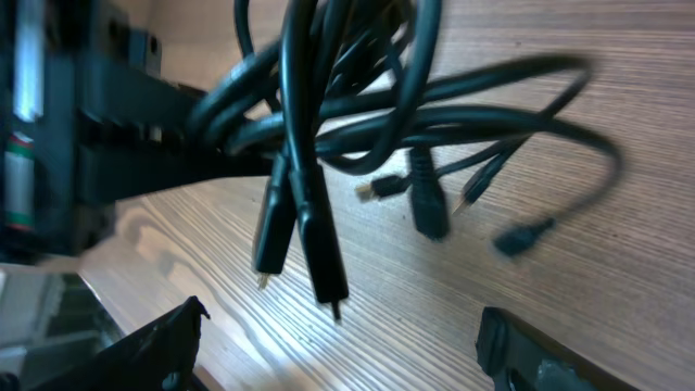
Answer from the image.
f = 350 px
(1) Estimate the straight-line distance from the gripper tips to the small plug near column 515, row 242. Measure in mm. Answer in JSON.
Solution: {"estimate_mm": 234}
